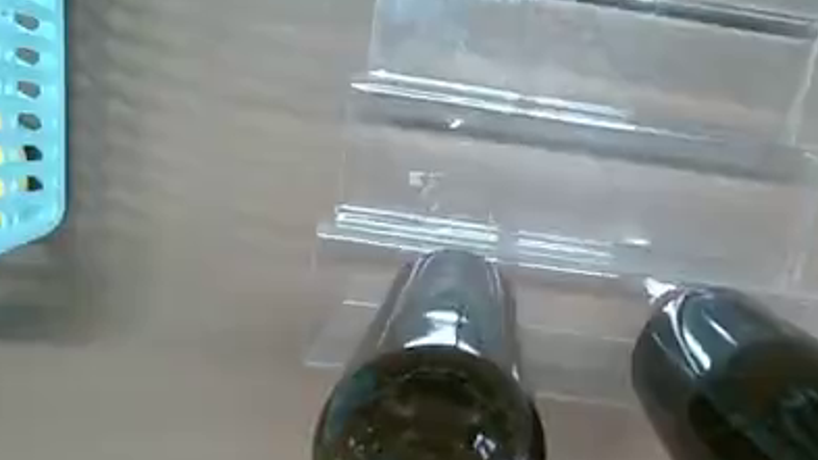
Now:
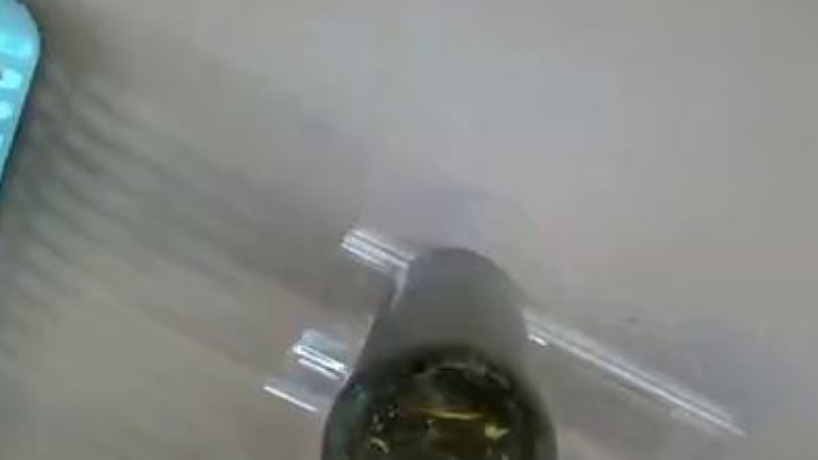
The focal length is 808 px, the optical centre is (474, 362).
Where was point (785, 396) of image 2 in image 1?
out of view
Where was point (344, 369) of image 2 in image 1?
[424, 96]
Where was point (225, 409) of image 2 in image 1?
[328, 172]
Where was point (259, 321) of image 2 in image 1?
[333, 76]
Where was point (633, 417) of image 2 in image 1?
[711, 53]
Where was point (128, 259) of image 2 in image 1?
[199, 56]
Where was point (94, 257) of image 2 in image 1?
[170, 65]
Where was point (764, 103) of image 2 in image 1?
out of view
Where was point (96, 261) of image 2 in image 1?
[173, 68]
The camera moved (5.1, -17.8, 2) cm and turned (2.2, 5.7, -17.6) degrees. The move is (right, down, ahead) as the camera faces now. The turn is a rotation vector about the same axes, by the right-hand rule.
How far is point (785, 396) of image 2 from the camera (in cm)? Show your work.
Same point in image 1: out of view, so can't triangulate
Estimated depth ≈ 54.9 cm
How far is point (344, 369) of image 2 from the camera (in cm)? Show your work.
Same point in image 1: (424, 96)
Lens distortion: small
Without the rotation = (424, 96) rotated by (-2.2, -5.7, 17.6) degrees = (423, 113)
Disparity in y = 113 − 369 = -256 px
Pixels from centre = 113 − 362 = -249 px
Depth = (focal length × move down − pixels from centre × move ahead) / disparity = (808 × (-17.8) − (-249) × 2) / (-256) = (-14382.4 − (-498)) / (-256) = -13884.4 / (-256) = 54.2 cm
